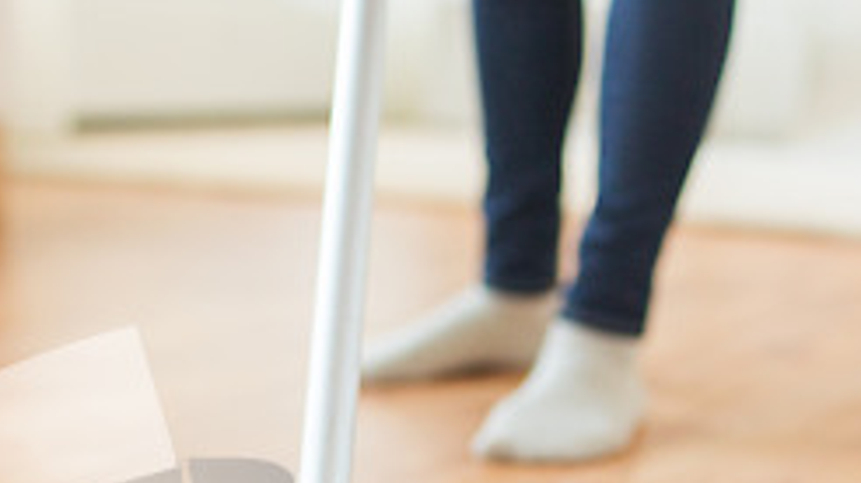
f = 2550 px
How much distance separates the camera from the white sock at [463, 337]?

Approx. 1.89 m

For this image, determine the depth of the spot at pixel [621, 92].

Approx. 1.60 m

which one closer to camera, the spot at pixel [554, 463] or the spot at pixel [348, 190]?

The spot at pixel [348, 190]

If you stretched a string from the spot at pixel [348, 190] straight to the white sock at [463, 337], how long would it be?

Approx. 0.86 m

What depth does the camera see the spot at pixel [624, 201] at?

Approx. 1.63 m

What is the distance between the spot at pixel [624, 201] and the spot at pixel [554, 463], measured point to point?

Approx. 0.17 m

